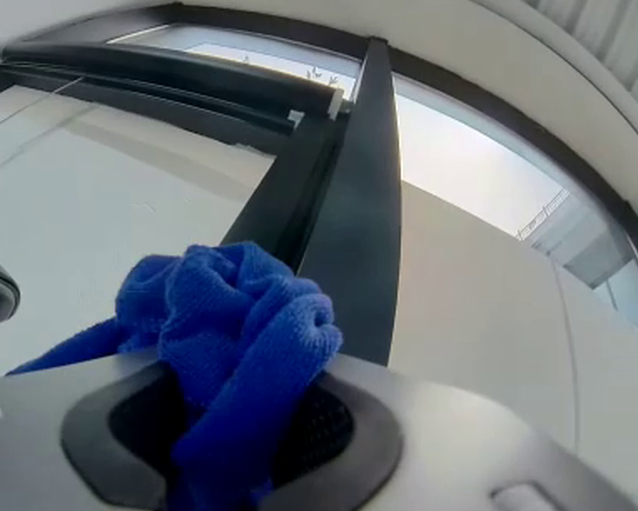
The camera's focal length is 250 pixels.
Which one is farther, camera-wise: the spot at x=40, y=55 or the spot at x=40, y=206? The spot at x=40, y=55
Which one is farther, camera-wise: the spot at x=248, y=396 or the spot at x=450, y=261? The spot at x=450, y=261
Which one is farther, camera-wise: the spot at x=353, y=55 or the spot at x=349, y=149? The spot at x=353, y=55
Range to the spot at x=12, y=116? About 21.0cm
how far is the spot at x=40, y=55 from the spot at x=248, y=396 in real life About 68.5cm
Work out how far the spot at x=353, y=55 is from the spot at x=12, y=116. About 111.9cm
